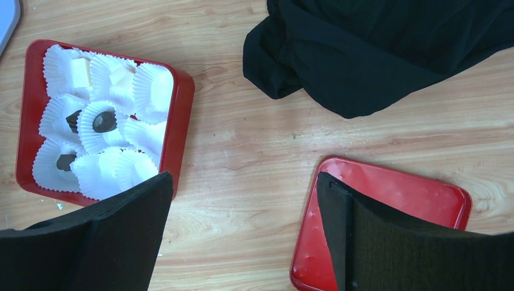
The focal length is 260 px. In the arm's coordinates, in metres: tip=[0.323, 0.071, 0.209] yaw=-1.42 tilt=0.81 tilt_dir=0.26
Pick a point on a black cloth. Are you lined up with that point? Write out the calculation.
Black cloth: pixel (363, 51)
Spot straight below the gripper: (267, 150)
Gap right in the picture ≈ 0.094 m
Gap up in the picture ≈ 0.100 m
Picture right, in the arm's axes = (cos(yaw), sin(yaw)) = (cos(-1.42), sin(-1.42)) = (0.150, -0.989)
Picture up, in the arm's axes = (-sin(yaw), cos(yaw)) = (0.989, 0.150)
Move = gap right × picture right + gap up × picture up = 0.094 × (0.150, -0.989) + 0.100 × (0.989, 0.150) = (0.113, -0.078) m
Target = tip + move = (0.323, 0.071) + (0.113, -0.078) = (0.436, -0.007) m
Distance to move = √(0.113² + (-0.078)²) = 0.137 m
Lined up (within 0.02 m)? 0.137 ≥ 0.02, so no
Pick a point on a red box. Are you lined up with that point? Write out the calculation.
Red box: pixel (34, 99)
Spot straight below the gripper: (267, 150)
Gap right in the picture ≈ -0.283 m
Gap up in the picture ≈ 0.061 m
Picture right, in the arm's axes = (cos(yaw), sin(yaw)) = (cos(-1.42), sin(-1.42)) = (0.150, -0.989)
Picture up, in the arm's axes = (-sin(yaw), cos(yaw)) = (0.989, 0.150)
Move = gap right × picture right + gap up × picture up = -0.283 × (0.150, -0.989) + 0.061 × (0.989, 0.150) = (0.018, 0.289) m
Target = tip + move = (0.323, 0.071) + (0.018, 0.289) = (0.341, 0.360) m
Distance to move = √(0.018² + 0.289²) = 0.290 m
Lined up (within 0.02 m)? 0.290 ≥ 0.02, so no
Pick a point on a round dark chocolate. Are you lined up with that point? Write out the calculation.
Round dark chocolate: pixel (104, 122)
Spot straight below the gripper: (267, 150)
Gap right in the picture ≈ -0.208 m
Gap up in the picture ≈ 0.034 m
Picture right, in the arm's axes = (cos(yaw), sin(yaw)) = (cos(-1.42), sin(-1.42)) = (0.150, -0.989)
Picture up, in the arm's axes = (-sin(yaw), cos(yaw)) = (0.989, 0.150)
Move = gap right × picture right + gap up × picture up = -0.208 × (0.150, -0.989) + 0.034 × (0.989, 0.150) = (0.002, 0.211) m
Target = tip + move = (0.323, 0.071) + (0.002, 0.211) = (0.325, 0.282) m
Distance to move = √(0.002² + 0.211²) = 0.211 m
Lined up (within 0.02 m)? 0.211 ≥ 0.02, so no
